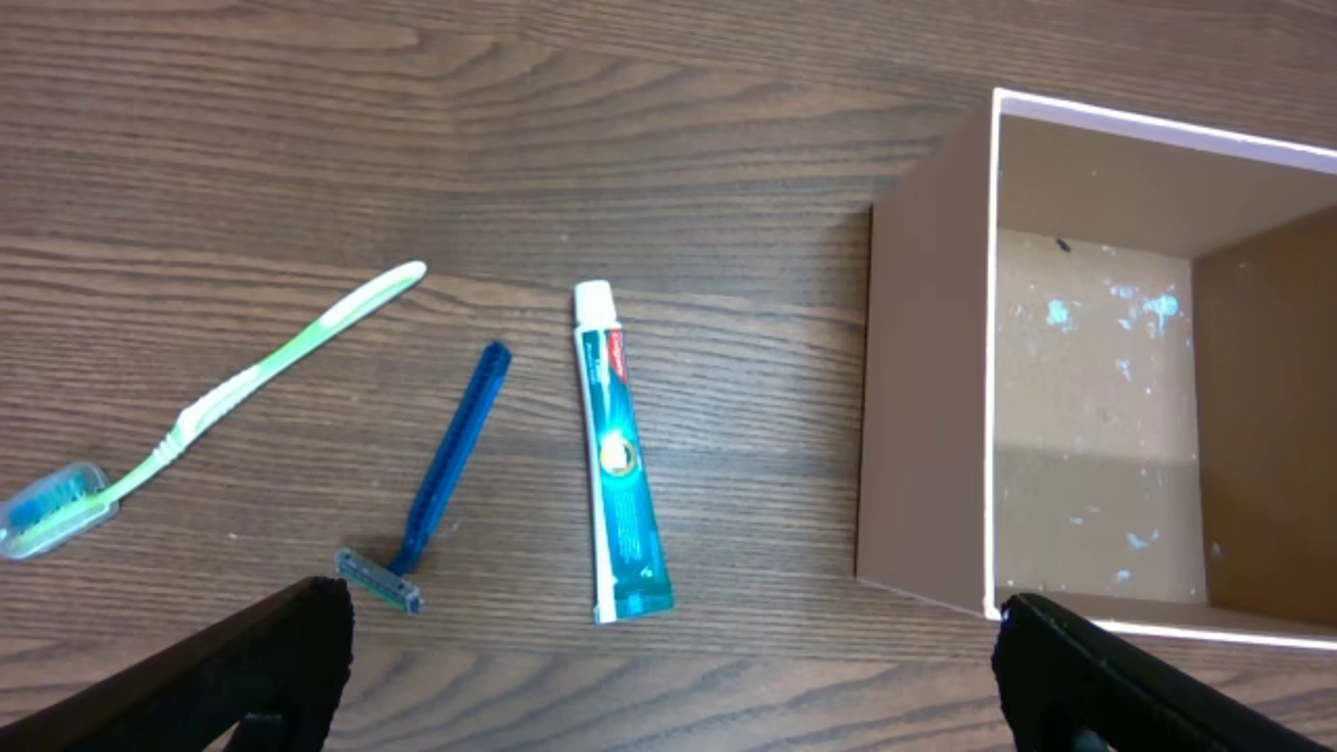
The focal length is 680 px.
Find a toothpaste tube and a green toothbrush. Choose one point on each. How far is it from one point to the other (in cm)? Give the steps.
Toothpaste tube: at (617, 481), depth ~ 28.5 cm
Green toothbrush: at (212, 408), depth ~ 27.7 cm
Offset in the image plane ~ 16.9 cm
Depth offset = 28.5 - 27.7 = 0.8 cm
Straight-line distance = sqrt(offset in the image plane**2 + depth offset**2) = sqrt(16.9**2 + 0.8**2) = 16.9 cm
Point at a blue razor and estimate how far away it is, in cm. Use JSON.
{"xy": [443, 479], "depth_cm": 28.4}
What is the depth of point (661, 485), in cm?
30.3
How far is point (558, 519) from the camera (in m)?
0.294
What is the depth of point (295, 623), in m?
0.082
